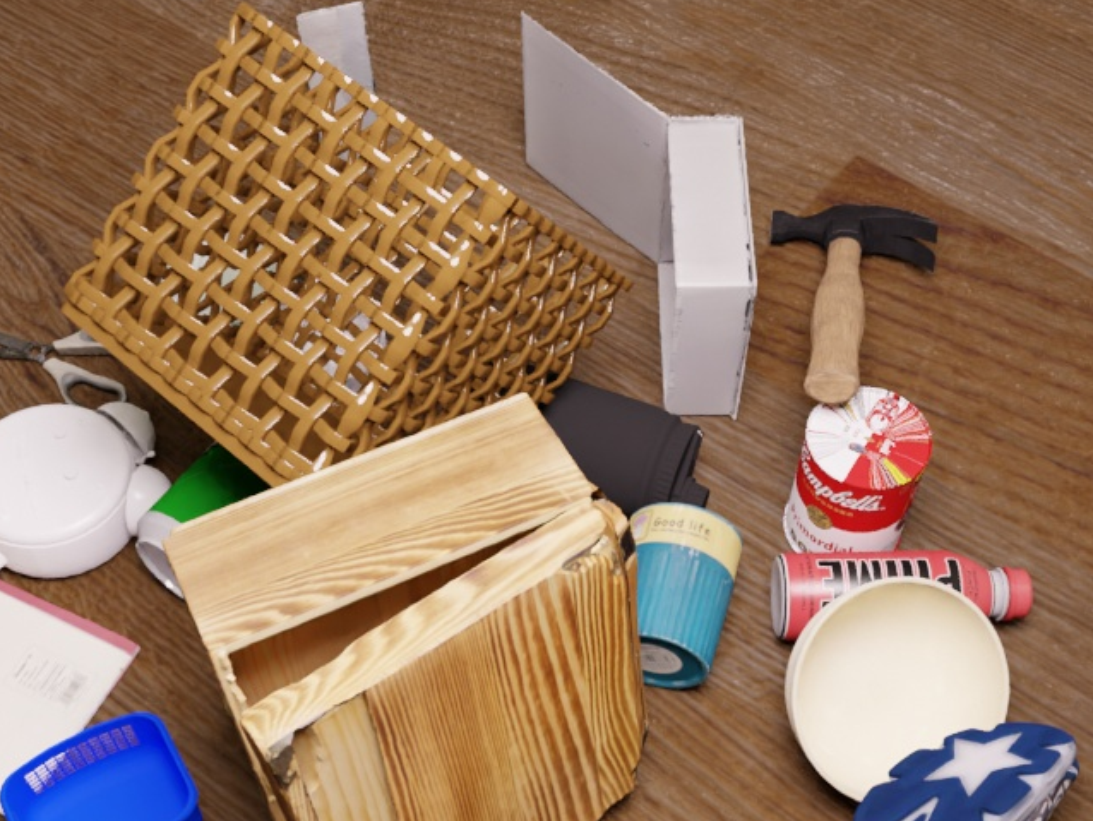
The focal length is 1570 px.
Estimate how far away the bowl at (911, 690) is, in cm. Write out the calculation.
Edge pixels: (792, 732), (991, 622)
Real size across the line of sight: about 15.2 cm
Size in the image = sqrt((991 - 792)^2 + (732 - 622)^2) = 227 px
Depth = focal length * real size / size in the image = 1570 * 15.2 / 227 = 105.1 cm
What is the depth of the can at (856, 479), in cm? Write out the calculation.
Edge pixels: (861, 386), (861, 551)
Real size across the line of sight: about 11.8 cm
Size in the image = 551 - 386 = 165 px
Depth = focal length * real size / size in the image = 1570 * 11.8 / 165 = 112.3 cm
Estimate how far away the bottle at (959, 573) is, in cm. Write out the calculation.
Edge pixels: (770, 596), (1032, 593)
Real size across the line of sight: about 18.5 cm
Size in the image = sqrt((1032 - 770)^2 + (596 - 593)^2) = 262 px
Depth = focal length * real size / size in the image = 1570 * 18.5 / 262 = 110.9 cm
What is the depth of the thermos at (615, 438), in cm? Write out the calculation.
Edge pixels: (540, 407), (697, 459)
Real size across the line of sight: about 12.2 cm
Size in the image = sqrt((697 - 540)^2 + (459 - 407)^2) = 165 px
Depth = focal length * real size / size in the image = 1570 * 12.2 / 165 = 116.1 cm
